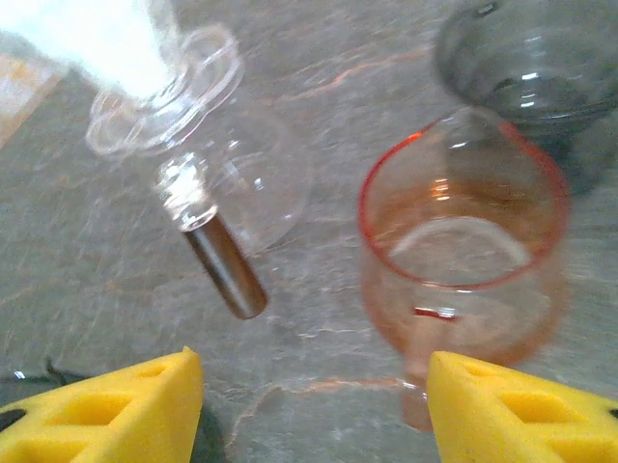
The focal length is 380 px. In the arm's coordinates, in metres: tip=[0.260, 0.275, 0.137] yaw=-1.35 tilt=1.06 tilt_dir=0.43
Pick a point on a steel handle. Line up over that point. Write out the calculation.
Steel handle: pixel (224, 265)
Spot straight below the gripper: (398, 420)
Gap right in the picture ≈ -0.068 m
Gap up in the picture ≈ 0.067 m
Picture right, in the arm's axes = (cos(yaw), sin(yaw)) = (cos(-1.35), sin(-1.35)) = (0.219, -0.976)
Picture up, in the arm's axes = (-sin(yaw), cos(yaw)) = (0.976, 0.219)
Move = gap right * picture right + gap up * picture up = -0.068 * (0.219, -0.976) + 0.067 * (0.976, 0.219) = (0.051, 0.081) m
New position = tip + move = (0.260, 0.275) + (0.051, 0.081) = (0.311, 0.356) m
Length of the move = sqrt(0.051^2 + 0.081^2) = 0.096 m
Lined up to begin with (within 0.02 m)? 0.096 >= 0.02, so no
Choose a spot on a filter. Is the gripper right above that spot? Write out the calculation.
Filter: pixel (106, 34)
Spot straight below the gripper: (398, 420)
Gap right in the picture ≈ -0.075 m
Gap up in the picture ≈ 0.130 m
Picture right, in the arm's axes = (cos(yaw), sin(yaw)) = (cos(-1.35), sin(-1.35)) = (0.219, -0.976)
Picture up, in the arm's axes = (-sin(yaw), cos(yaw)) = (0.976, 0.219)
Move = gap right * picture right + gap up * picture up = -0.075 * (0.219, -0.976) + 0.130 * (0.976, 0.219) = (0.110, 0.102) m
New position = tip + move = (0.260, 0.275) + (0.110, 0.102) = (0.370, 0.377) m
Length of the move = sqrt(0.110^2 + 0.102^2) = 0.150 m
Lined up (within 0.02 m)? 0.150 >= 0.02, so no
